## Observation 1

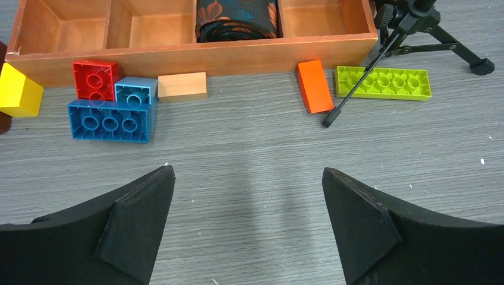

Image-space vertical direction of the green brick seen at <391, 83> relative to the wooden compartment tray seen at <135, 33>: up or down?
Down
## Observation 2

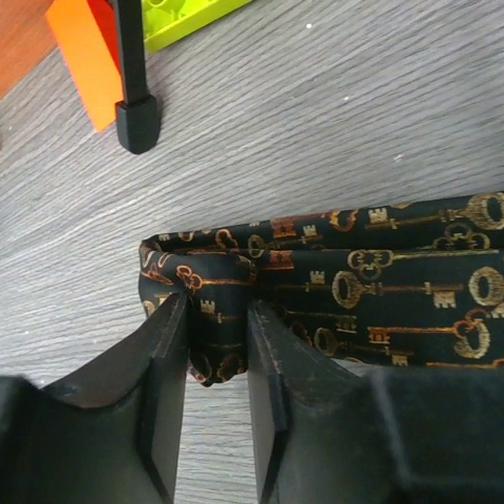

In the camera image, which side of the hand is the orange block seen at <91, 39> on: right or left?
Left
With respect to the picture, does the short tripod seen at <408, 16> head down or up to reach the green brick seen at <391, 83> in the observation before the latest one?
Down
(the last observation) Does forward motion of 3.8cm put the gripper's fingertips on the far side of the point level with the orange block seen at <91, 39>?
No
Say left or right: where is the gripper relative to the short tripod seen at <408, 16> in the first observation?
Left
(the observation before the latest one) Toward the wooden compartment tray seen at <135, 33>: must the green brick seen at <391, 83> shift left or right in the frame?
Left
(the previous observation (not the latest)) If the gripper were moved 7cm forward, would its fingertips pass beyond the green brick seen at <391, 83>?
No
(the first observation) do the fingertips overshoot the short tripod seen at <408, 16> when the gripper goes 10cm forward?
No
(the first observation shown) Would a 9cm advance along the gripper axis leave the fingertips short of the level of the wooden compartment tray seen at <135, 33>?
Yes
